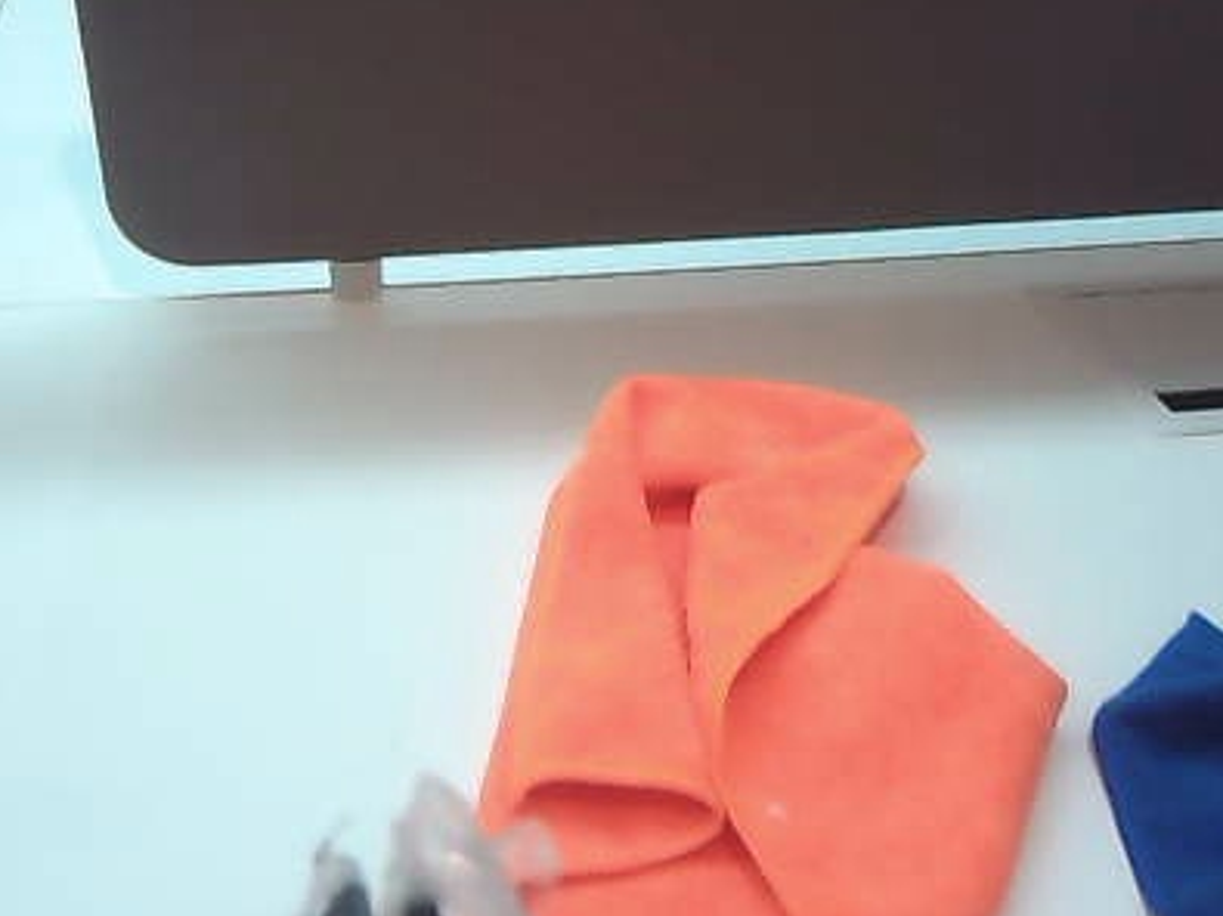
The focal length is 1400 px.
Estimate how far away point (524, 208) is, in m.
0.608
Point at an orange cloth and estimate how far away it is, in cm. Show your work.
Location: (769, 722)
Opposite edges: (506, 684), (1029, 814)
Size in the image = √((1029 - 506)² + (814 - 684)²) = 539 px
True size ≈ 14.7 cm
Depth = focal length · true size / size in the image = 1400 · 14.7 / 539 = 38.2 cm
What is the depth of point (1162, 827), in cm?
39.0
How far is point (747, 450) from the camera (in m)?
0.496
